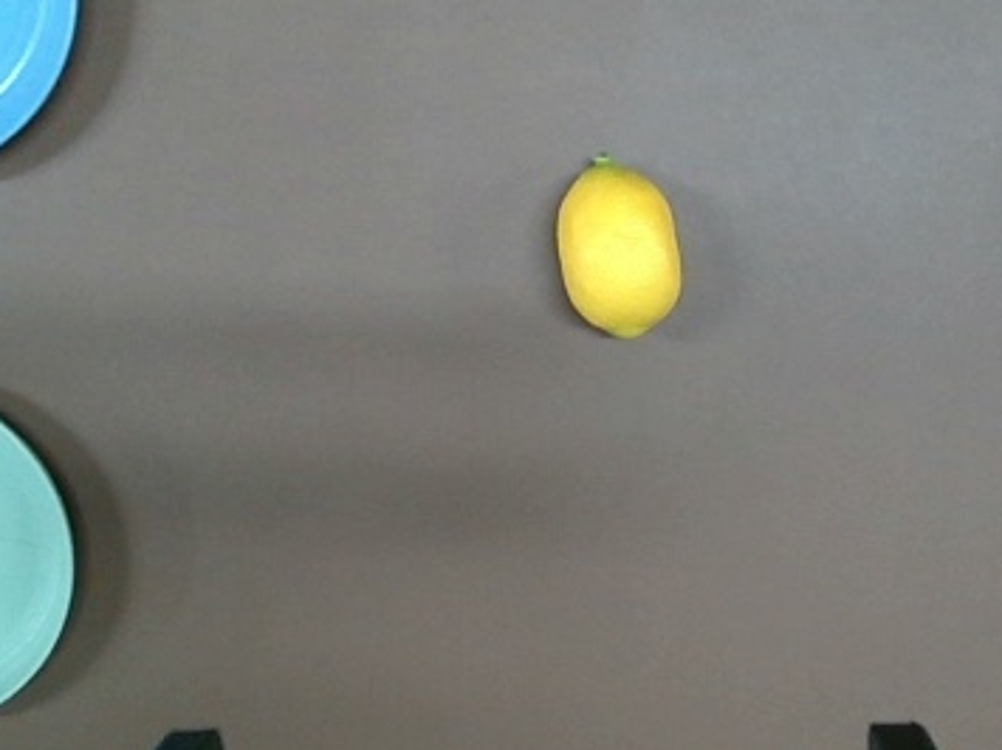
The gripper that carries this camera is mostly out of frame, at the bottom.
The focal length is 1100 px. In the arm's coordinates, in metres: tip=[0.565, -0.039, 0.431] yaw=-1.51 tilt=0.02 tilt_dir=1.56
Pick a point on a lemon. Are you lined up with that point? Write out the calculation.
Lemon: pixel (619, 238)
Spot straight below the gripper: (608, 361)
Error right in the picture ≈ 0.007 m
Error up in the picture ≈ 0.068 m
Picture right, in the arm's axes = (cos(yaw), sin(yaw)) = (cos(-1.51), sin(-1.51)) = (0.061, -0.998)
Picture up, in the arm's axes = (-sin(yaw), cos(yaw)) = (0.998, 0.061)
Move = error right × picture right + error up × picture up = 0.007 × (0.061, -0.998) + 0.068 × (0.998, 0.061) = (0.068, -0.003) m
Goal = tip + move = (0.565, -0.039) + (0.068, -0.003) = (0.633, -0.042) m
Length of the move = √(0.068² + (-0.003)²) = 0.068 m
Lined up (within 0.02 m)? 0.068 ≥ 0.02, so no
